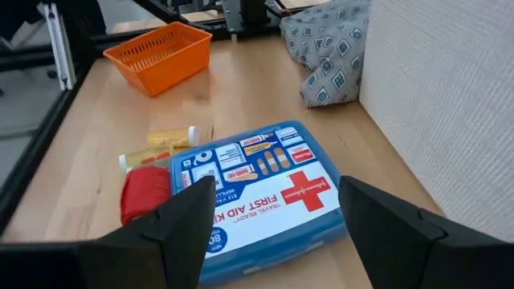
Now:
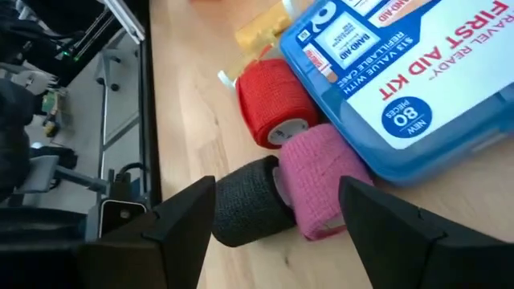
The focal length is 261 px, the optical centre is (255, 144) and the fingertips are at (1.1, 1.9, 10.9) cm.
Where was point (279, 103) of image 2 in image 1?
[148, 201]
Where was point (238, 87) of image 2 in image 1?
[128, 176]
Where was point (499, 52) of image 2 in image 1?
[265, 221]
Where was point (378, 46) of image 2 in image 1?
[220, 191]
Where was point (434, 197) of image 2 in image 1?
out of view
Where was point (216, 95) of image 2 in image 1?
[109, 170]
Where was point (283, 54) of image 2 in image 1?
[170, 168]
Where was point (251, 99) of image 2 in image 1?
[132, 189]
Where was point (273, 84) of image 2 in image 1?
[152, 186]
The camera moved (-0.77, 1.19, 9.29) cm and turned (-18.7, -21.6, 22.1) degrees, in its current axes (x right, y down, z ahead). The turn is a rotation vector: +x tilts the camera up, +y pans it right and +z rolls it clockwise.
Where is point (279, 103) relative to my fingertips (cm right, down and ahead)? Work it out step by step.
Same point in image 1: (148, 201)
Lens distortion: small
With the camera's turn undone = (148, 201) rotated by (18.7, 21.6, -22.1) degrees = (262, 130)
Shift in y = 130 - 103 = 27 px
Pixels from centre = 130 - 144 = -14 px
Depth = (focal length · move down - pixels from centre · move ahead) / shift = (261 · 1.19 - (-14) · 9.29) / 27 = (310.59 - (-130.06)) / 27 = 440.65 / 27 = 16.3 cm
Right of the camera = (x - centre x) · depth / focal length = (279 - 255) · 16.3 / 261 = 1.5 cm
Down from the camera = (y - centre y) · depth / focal length = (103 - 144) · 16.3 / 261 = -2.6 cm
Offset = (right, down, depth) - fingertips = (1.5, -2.6, 16.3) - (1.1, 1.9, 10.9) = (0.4, -4.5, 5.4) cm
Between the fingers? no
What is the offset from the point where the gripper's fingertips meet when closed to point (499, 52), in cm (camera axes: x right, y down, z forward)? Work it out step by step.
Same point in image 1: (265, 221)
Lens distortion: small
With the camera's turn undone = (265, 221) rotated by (18.7, 21.6, -22.1) degrees = (380, 108)
Shift in x = 380 - 499 = -119 px
Pixels from centre = 380 - 255 = 125 px
Depth = (focal length · move right - pixels from centre · move ahead) / shift = (261 · (-0.77) - 125 · 9.29) / (-119) = (-200.97 - 1161.25) / (-119) = -1362.22 / (-119) = 11.4 cm
Right of the camera = (x - centre x) · depth / focal length = (499 - 255) · 11.4 / 261 = 10.7 cm
Down from the camera = (y - centre y) · depth / focal length = (52 - 144) · 11.4 / 261 = -4.0 cm
Offset = (right, down, depth) - fingertips = (10.7, -4.0, 11.4) - (1.1, 1.9, 10.9) = (9.6, -5.9, 0.5) cm
Between the fingers? no
